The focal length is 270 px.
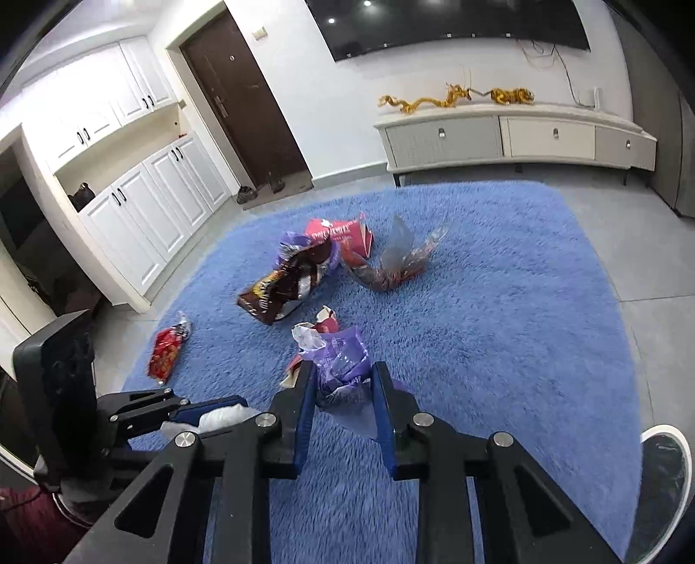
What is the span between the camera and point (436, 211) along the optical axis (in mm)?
283

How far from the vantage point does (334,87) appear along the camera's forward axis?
1183mm

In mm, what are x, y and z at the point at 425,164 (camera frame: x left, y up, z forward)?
(-419, 706, 1194)

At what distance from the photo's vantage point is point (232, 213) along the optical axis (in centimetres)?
223.7

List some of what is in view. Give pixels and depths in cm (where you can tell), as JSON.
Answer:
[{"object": "crinkled purple wrapper", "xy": [341, 360], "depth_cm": 10.6}, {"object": "white bin", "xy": [667, 477]}]

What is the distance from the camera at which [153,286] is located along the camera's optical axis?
1.643 metres

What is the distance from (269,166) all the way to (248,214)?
2.089ft

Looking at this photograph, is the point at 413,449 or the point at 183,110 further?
the point at 183,110

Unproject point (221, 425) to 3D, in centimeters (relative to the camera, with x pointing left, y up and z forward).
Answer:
(7.4, -7.5, 13.8)

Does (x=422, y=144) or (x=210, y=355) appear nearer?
(x=210, y=355)

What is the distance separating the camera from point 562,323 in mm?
143

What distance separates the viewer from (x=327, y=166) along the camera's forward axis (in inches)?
63.95

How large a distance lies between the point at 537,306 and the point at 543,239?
3.42 inches

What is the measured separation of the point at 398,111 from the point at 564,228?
4.463 feet

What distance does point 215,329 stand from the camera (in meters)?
0.289

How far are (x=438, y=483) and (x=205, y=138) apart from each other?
2.767m

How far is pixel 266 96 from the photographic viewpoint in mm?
1716
